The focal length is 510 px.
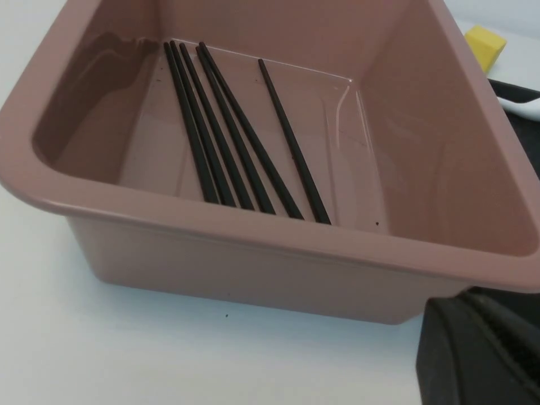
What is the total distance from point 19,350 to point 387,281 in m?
0.158

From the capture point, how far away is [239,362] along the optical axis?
23.4 cm

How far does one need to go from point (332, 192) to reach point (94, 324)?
0.173 m

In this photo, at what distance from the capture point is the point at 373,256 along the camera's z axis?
182mm

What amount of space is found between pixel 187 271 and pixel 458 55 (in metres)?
0.205

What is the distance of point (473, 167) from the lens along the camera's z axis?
25.9cm

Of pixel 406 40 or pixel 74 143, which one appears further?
pixel 406 40

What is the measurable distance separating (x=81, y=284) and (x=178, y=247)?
7.0cm

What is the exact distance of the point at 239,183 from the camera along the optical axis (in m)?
0.313

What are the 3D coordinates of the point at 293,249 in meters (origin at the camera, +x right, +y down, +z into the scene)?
(0.008, 0.016, 0.175)

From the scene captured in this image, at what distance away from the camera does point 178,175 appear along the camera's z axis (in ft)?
1.013

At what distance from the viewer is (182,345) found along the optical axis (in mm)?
233

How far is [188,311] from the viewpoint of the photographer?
0.808 ft

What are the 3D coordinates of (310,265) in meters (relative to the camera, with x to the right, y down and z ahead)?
(0.016, 0.025, 0.206)

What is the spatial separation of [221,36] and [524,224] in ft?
0.920

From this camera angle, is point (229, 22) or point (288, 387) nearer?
point (288, 387)

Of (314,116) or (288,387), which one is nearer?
(288,387)

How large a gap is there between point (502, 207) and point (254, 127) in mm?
182

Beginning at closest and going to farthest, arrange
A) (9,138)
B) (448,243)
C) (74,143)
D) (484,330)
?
(484,330)
(9,138)
(74,143)
(448,243)

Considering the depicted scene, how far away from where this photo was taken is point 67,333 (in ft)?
0.731

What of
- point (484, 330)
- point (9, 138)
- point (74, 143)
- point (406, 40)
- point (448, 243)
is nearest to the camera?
point (484, 330)

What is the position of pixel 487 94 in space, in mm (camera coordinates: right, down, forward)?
(116, -58, 276)

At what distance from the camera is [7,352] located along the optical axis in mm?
211
